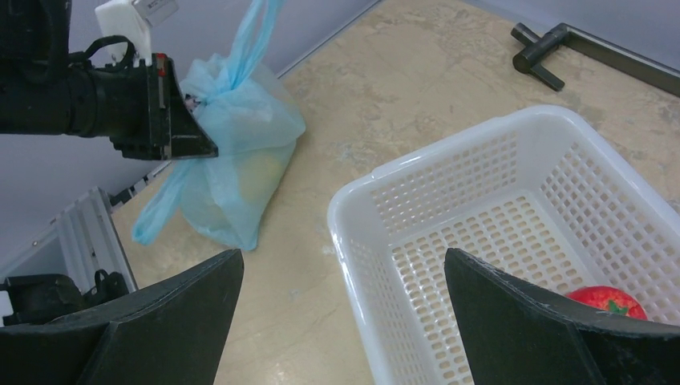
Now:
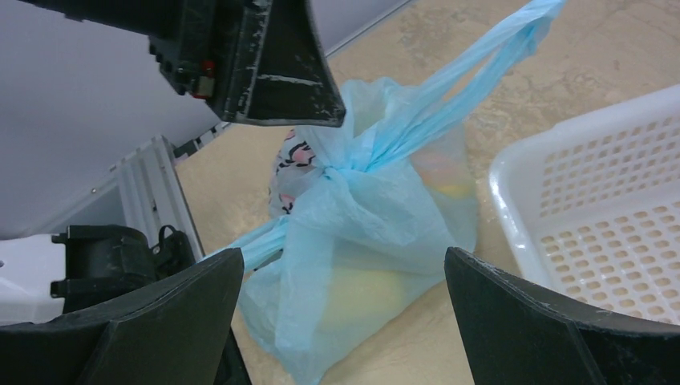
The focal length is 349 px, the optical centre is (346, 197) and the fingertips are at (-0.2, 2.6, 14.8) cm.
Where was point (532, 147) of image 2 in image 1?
[354, 189]
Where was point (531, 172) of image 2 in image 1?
[362, 204]
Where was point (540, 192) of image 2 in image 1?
[379, 216]
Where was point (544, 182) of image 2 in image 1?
[378, 209]
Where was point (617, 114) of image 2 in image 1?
[425, 154]
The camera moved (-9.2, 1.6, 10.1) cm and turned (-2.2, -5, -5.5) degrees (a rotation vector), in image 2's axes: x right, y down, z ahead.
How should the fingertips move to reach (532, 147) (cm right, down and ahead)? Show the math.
Match in image 1: (354, 189)
Lens distortion: small
Without the rotation = (354, 189) rotated by (2.2, 5, 5.5) degrees = (386, 178)
Disparity in x = 386 − 532 = -146 px
Pixels from centre = 386 − 346 = 40 px
Depth = (focal length × move right − pixels from centre × move ahead) ÷ disparity = (349 × (-9.2) − 40 × 10.1) ÷ (-146) = (-3210.8 − 404) ÷ (-146) = -3614.8 ÷ (-146) = 24.8 cm
Right of the camera = (x − centre x) × depth ÷ focal length = (532 − 346) × 24.8 ÷ 349 = 13.2 cm
Down from the camera = (y − centre y) × depth ÷ focal length = (147 − 197) × 24.8 ÷ 349 = -3.6 cm
Offset = (right, down, depth) − fingertips = (13.2, -3.6, 24.8) − (-0.2, 2.6, 14.8) = (13.4, -6.2, 10.0) cm
Would the fingertips close on that exact spot? no
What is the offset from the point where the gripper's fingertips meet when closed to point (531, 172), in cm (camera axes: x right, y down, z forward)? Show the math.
Match in image 1: (362, 204)
Lens distortion: small
Without the rotation = (362, 204) rotated by (2.2, 5, 5.5) degrees = (393, 194)
Disparity in x = 393 − 531 = -138 px
Pixels from centre = 393 − 346 = 47 px
Depth = (focal length × move right − pixels from centre × move ahead) ÷ disparity = (349 × (-9.2) − 47 × 10.1) ÷ (-138) = (-3210.8 − 474.7) ÷ (-138) = -3685.5 ÷ (-138) = 26.7 cm
Right of the camera = (x − centre x) × depth ÷ focal length = (531 − 346) × 26.7 ÷ 349 = 14.2 cm
Down from the camera = (y − centre y) × depth ÷ focal length = (172 − 197) × 26.7 ÷ 349 = -1.9 cm
Offset = (right, down, depth) − fingertips = (14.2, -1.9, 26.7) − (-0.2, 2.6, 14.8) = (14.4, -4.5, 11.9) cm
Would the fingertips close on that exact spot? no
